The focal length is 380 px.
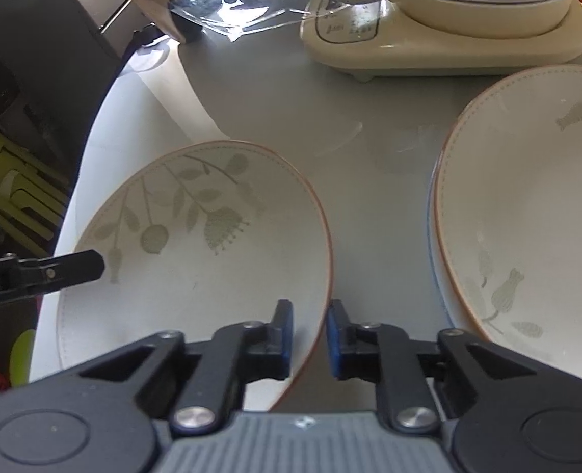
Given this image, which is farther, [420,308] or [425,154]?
[425,154]

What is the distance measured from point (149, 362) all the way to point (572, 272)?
0.17 metres

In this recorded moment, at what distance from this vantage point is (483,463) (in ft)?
0.14

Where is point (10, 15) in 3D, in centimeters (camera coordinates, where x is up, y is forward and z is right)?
(74.7, 86.9, -99.2)

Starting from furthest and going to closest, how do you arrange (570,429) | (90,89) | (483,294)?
1. (90,89)
2. (483,294)
3. (570,429)

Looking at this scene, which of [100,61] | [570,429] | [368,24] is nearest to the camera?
[570,429]

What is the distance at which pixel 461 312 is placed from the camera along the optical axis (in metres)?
0.13

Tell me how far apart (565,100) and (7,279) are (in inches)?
12.34

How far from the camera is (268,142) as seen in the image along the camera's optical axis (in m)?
0.27

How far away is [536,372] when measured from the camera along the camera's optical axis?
63mm

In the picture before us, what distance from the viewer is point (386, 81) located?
26.0 cm

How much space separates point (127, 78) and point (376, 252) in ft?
1.29

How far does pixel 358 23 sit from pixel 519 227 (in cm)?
18.9

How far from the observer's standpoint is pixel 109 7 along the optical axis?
998mm

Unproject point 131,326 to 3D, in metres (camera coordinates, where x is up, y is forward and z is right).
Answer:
(-0.054, 0.206, -0.094)

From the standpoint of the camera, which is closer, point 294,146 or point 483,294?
point 483,294

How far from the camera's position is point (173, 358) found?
8.1 cm

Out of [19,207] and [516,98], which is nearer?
[516,98]

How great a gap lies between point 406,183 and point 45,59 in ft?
4.72

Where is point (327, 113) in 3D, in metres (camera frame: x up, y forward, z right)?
(0.089, 0.264, 0.027)

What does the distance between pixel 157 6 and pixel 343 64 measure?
22.6cm

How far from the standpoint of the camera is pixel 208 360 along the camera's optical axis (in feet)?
0.26

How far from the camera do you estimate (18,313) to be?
4.332 feet
